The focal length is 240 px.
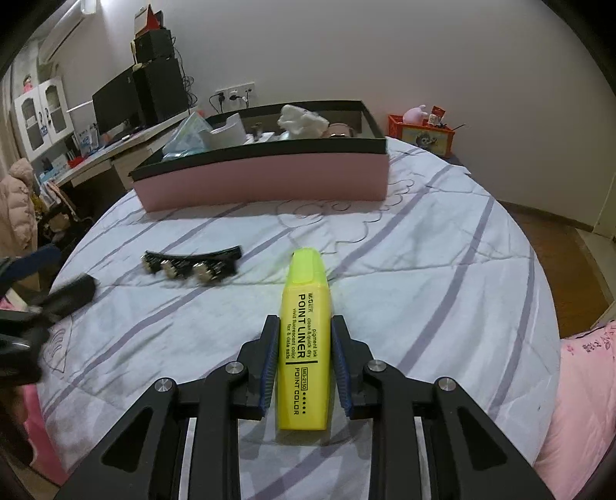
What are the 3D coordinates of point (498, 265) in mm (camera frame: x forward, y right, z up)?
(134, 148, -1)

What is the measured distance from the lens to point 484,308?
11.4 centimetres

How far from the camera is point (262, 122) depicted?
361 millimetres

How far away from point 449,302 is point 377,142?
0.13 meters

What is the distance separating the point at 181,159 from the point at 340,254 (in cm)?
17.8

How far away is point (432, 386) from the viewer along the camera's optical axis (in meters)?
0.07

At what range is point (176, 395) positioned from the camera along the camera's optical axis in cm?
6.2

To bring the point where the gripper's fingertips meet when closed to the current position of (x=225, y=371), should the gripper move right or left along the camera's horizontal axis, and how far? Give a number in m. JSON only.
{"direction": "left", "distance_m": 0.028}

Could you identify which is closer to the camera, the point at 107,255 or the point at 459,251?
the point at 459,251

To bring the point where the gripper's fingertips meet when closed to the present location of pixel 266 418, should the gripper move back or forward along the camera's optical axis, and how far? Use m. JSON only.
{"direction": "back", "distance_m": 0.036}

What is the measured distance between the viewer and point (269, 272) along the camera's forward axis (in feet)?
0.52

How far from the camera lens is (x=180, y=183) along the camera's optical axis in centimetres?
21.5

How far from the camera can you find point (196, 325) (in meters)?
0.13

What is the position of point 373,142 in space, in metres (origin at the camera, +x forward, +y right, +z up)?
(0.169, 0.057, 0.099)

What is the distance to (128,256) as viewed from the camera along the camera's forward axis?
18.8cm

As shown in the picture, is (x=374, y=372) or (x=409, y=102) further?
(x=409, y=102)

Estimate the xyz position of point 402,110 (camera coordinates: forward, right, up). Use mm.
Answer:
(1039, 555, 853)

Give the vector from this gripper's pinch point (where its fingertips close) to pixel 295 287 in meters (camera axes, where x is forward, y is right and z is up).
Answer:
(-0.009, -0.005, 0.024)

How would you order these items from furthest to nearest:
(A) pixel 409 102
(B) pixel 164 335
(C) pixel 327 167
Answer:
(A) pixel 409 102, (C) pixel 327 167, (B) pixel 164 335

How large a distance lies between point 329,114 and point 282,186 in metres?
0.23

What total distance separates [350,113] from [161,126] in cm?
100.8

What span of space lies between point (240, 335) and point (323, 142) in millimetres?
157

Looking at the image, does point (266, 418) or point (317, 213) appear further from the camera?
point (317, 213)

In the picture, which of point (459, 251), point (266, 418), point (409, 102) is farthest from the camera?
point (409, 102)

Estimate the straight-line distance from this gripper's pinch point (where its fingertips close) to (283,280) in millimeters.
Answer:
37

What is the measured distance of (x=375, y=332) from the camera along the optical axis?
0.388 ft

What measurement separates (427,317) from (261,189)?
175 mm
